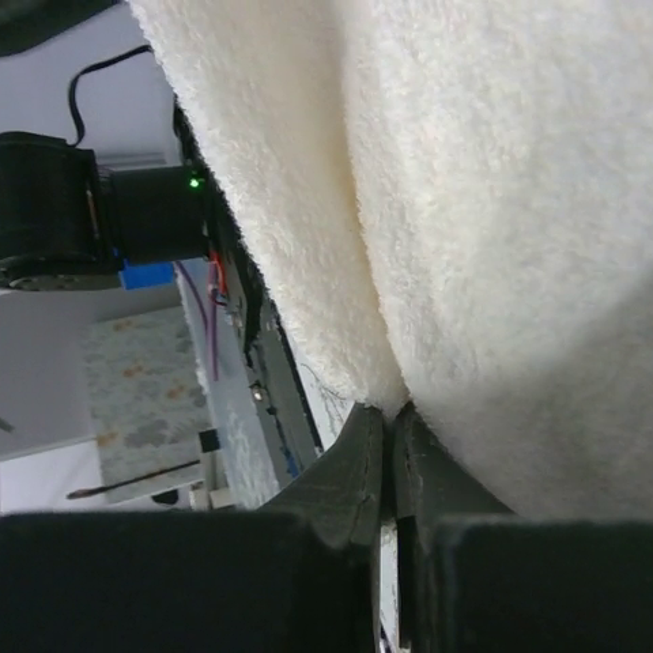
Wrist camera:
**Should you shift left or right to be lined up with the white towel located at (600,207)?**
Right

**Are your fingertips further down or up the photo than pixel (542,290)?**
Down

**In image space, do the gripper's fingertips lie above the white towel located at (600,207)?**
No

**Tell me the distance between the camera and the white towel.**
8.2 cm

